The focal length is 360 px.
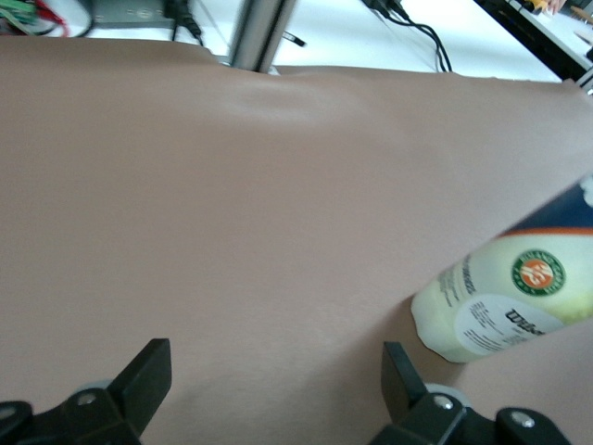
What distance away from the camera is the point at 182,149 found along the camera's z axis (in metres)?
0.315

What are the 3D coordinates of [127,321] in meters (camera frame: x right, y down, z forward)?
(-0.106, 0.058, 0.220)

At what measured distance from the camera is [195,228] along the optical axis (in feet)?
0.908

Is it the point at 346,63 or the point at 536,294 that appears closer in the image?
the point at 536,294

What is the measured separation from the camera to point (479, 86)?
2.437 ft

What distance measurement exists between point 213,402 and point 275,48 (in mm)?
352

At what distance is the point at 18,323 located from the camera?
0.196 meters

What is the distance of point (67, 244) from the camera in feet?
0.757

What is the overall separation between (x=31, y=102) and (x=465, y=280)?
0.359 metres

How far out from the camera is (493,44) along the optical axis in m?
1.006

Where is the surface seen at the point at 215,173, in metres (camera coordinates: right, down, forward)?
(-0.074, -0.046, 0.316)

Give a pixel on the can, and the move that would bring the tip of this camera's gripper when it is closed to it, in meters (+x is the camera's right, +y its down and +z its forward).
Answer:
(507,304), offset (0.147, -0.011, 0.070)

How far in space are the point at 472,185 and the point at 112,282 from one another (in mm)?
454

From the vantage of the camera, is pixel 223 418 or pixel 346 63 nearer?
pixel 223 418

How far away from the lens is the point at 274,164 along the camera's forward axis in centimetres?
35.4

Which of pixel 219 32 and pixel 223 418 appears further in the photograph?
pixel 219 32

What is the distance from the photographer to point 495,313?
0.242 metres

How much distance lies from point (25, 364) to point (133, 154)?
0.552 feet
